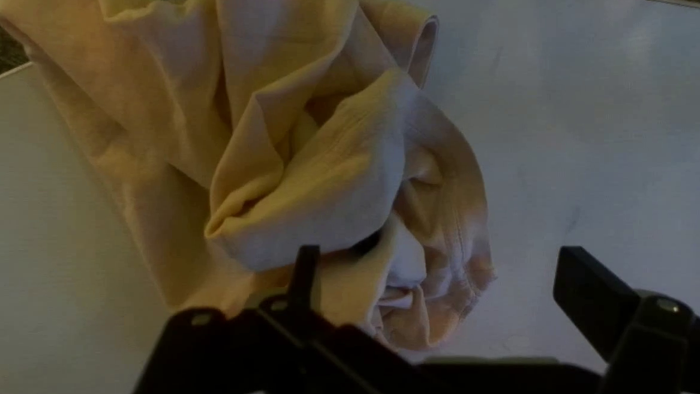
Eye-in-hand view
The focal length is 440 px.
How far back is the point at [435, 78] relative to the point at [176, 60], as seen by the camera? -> The gap is 34 millimeters.
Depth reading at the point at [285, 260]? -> It's roughly 197 millimeters from the lens.
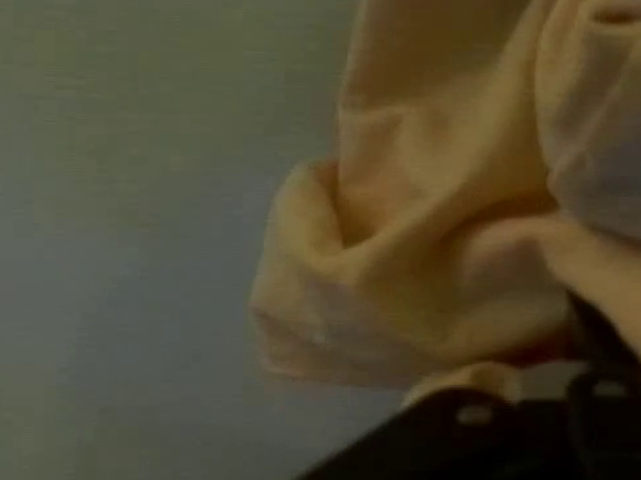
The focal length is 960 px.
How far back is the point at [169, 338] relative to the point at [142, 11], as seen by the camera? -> The gap is 68 millimeters.
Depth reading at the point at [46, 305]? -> It's roughly 381 millimeters from the lens.
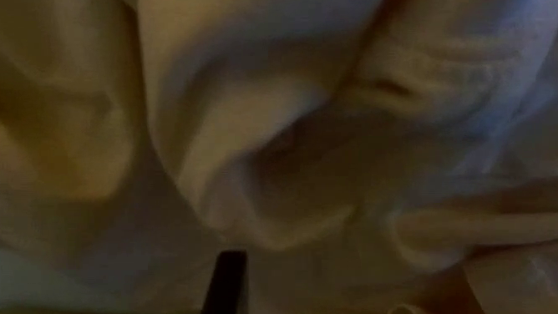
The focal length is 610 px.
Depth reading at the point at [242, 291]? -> It's roughly 136 millimeters from the lens.
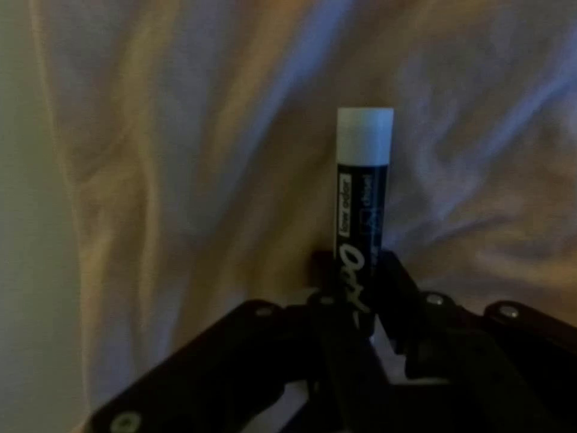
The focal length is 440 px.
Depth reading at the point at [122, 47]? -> It's roughly 164 millimeters from the lens.
